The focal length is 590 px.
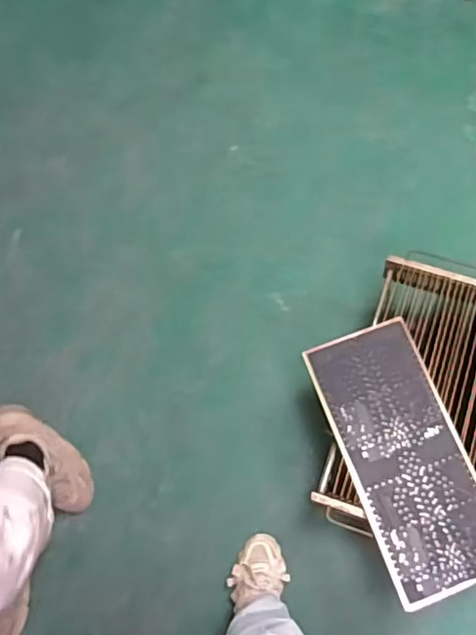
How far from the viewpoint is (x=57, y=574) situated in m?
1.313

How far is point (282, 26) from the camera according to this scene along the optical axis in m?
1.818

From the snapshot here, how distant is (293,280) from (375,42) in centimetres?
80.8

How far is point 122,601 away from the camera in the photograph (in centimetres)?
129.0

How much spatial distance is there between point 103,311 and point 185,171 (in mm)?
464

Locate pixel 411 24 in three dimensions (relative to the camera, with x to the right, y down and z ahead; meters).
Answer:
(0.542, -0.891, 1.820)

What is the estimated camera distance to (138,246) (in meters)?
1.661

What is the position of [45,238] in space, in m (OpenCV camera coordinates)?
(-0.499, -0.202, 1.686)

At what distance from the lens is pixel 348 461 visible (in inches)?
43.56

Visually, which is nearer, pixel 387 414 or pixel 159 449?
pixel 387 414

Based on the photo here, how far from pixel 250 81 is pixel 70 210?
24.66 inches

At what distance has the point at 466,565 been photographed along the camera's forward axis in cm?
100.1

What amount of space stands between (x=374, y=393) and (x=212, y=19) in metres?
1.285

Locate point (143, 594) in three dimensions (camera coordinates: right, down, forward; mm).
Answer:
(-199, 610, 1292)

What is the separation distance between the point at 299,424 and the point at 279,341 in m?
0.218

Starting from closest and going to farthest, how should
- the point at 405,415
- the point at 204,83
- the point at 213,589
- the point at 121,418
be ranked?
1. the point at 405,415
2. the point at 213,589
3. the point at 121,418
4. the point at 204,83

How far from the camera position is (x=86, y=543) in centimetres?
133.7

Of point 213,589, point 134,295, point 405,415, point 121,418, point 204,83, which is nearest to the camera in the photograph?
point 405,415

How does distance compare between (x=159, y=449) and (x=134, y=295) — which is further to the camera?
(x=134, y=295)

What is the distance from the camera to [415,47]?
176.9 centimetres

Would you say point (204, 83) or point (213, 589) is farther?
point (204, 83)

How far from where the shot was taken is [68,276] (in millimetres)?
1641

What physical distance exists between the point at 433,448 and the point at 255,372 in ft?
1.603
